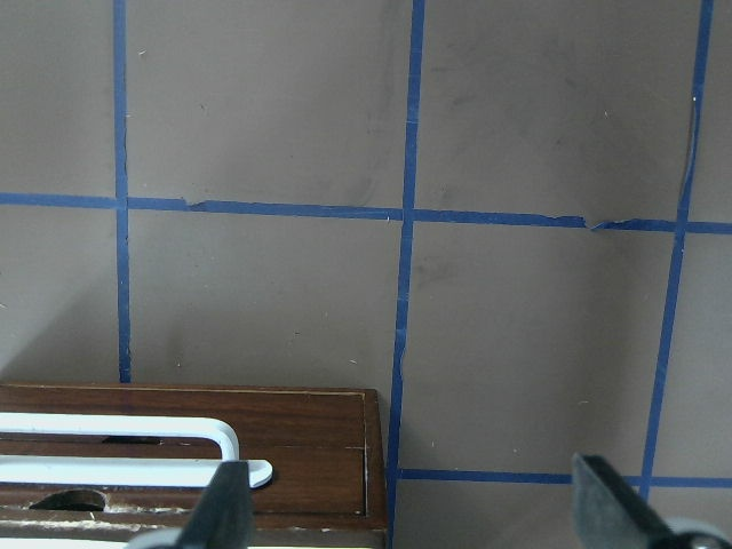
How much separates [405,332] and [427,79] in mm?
214

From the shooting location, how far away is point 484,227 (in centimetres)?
45.5

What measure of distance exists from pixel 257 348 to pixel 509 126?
28.7cm

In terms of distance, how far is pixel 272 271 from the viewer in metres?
0.458

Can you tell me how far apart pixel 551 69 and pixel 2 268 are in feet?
1.621

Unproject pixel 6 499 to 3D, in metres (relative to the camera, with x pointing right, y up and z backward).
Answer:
(-0.197, -0.121, -0.287)

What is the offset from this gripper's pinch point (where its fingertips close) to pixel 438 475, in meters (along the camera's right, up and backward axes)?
(0.053, -0.125, -0.329)

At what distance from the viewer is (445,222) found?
45.4 cm

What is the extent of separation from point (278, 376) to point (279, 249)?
0.113 m

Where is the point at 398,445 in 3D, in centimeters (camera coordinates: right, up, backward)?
(2.8, -15.4, -48.4)

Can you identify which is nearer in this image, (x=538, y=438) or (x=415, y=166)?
(x=415, y=166)

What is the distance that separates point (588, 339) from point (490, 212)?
0.145 m

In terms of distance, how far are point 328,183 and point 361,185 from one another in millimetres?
28

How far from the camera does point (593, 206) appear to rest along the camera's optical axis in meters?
0.453

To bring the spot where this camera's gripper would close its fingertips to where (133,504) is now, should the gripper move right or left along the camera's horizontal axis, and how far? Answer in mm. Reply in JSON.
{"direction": "left", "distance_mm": 139}

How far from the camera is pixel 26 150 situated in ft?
1.447

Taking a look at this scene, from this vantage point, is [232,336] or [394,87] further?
[232,336]

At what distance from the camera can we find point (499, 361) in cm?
47.3

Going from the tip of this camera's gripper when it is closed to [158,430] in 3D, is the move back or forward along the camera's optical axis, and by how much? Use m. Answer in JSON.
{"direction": "forward", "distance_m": 0.149}

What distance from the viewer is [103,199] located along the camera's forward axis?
448 millimetres

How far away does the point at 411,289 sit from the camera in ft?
1.517

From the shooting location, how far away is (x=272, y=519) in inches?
10.91

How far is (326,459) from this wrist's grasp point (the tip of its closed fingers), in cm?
20.0

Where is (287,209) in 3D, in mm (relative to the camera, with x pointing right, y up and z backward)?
(-68, 57, -450)

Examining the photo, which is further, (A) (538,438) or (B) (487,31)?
(A) (538,438)
